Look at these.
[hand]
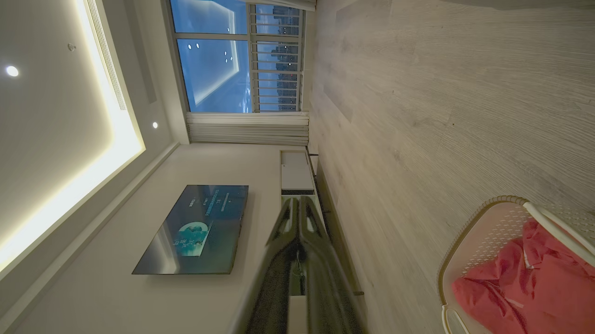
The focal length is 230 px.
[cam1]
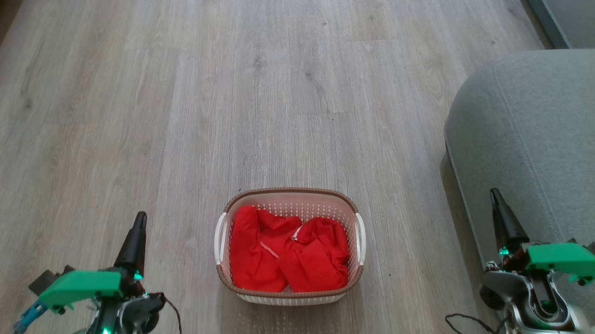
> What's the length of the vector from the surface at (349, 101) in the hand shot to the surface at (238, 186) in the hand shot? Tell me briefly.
1.68 m
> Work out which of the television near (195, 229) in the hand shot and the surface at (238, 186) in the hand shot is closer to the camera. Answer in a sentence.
The television near (195, 229) in the hand shot is closer to the camera.
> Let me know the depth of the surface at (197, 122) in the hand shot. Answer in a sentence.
I'd say 4.05 m.
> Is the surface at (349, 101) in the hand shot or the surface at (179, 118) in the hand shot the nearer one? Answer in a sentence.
It's the surface at (349, 101) in the hand shot.
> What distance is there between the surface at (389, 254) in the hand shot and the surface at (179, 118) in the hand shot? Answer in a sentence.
My estimate is 4.06 m.
